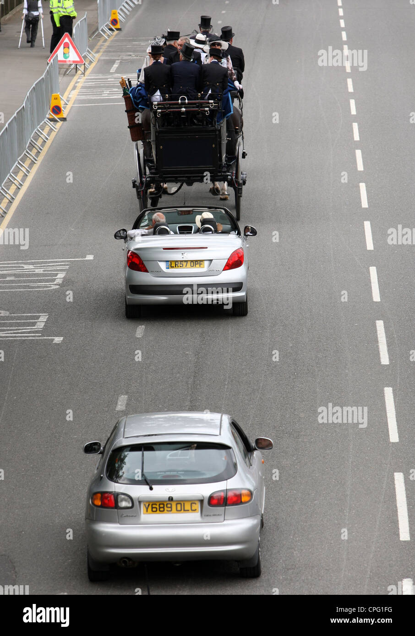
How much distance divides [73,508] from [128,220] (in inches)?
485

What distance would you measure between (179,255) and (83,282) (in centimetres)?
315

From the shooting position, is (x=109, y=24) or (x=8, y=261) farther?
(x=109, y=24)

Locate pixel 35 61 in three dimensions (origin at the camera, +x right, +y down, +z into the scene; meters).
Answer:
(-5.78, -8.60, 34.94)

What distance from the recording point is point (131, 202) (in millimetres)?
22984

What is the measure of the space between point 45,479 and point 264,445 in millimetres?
2605

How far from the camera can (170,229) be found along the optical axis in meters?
16.6

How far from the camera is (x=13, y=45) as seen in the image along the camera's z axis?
124 feet

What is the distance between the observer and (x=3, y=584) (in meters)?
8.43

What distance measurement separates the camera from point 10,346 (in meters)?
15.0

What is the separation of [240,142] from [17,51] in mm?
18463

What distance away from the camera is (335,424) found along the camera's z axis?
1189 centimetres

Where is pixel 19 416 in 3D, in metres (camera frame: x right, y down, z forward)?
(-2.23, 1.17, 12.41)

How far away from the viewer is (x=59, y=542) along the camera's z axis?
30.4ft

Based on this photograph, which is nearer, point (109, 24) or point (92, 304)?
point (92, 304)

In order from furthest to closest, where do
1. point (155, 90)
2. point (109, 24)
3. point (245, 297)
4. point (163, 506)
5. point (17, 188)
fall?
point (109, 24) → point (17, 188) → point (155, 90) → point (245, 297) → point (163, 506)

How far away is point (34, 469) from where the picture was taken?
10.9 m

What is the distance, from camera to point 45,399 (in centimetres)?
1291

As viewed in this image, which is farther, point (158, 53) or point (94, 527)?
point (158, 53)

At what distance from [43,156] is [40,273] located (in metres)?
8.53

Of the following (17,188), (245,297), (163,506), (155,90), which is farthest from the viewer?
(17,188)

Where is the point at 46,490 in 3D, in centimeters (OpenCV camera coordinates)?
(-160, 171, 1035)

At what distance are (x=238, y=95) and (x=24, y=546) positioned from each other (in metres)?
12.5
